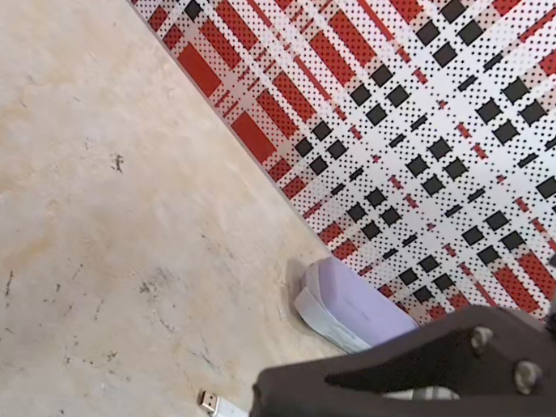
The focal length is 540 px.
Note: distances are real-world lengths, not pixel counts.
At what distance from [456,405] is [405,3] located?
1.941 ft

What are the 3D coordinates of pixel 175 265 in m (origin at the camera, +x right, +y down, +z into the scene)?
(-0.093, 0.049, 0.485)

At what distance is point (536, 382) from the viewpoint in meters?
0.13

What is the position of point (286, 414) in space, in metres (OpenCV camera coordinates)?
(0.002, 0.045, 0.125)

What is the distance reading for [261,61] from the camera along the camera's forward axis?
0.73 metres

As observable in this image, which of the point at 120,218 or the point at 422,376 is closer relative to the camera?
the point at 422,376

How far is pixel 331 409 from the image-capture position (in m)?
0.12

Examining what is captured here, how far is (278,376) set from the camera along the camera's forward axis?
0.13 meters

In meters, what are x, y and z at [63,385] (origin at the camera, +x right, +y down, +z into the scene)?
(-0.143, 0.110, 0.351)

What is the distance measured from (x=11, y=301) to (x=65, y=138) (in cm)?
16.2

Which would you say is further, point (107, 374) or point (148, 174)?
point (148, 174)

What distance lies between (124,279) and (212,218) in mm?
144

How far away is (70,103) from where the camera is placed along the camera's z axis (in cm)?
49.8

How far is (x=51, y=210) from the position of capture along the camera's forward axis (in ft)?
1.37

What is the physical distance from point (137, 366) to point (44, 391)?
76mm

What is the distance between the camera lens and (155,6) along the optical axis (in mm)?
753

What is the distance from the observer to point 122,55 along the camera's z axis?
0.60 meters

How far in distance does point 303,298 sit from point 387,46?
1.002ft

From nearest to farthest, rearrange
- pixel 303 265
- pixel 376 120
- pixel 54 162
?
pixel 54 162 < pixel 303 265 < pixel 376 120

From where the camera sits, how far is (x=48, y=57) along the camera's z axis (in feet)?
1.68

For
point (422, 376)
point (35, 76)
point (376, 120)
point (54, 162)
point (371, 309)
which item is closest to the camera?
point (422, 376)

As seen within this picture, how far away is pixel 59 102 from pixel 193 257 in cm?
18.1

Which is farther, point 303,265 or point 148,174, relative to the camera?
point 303,265
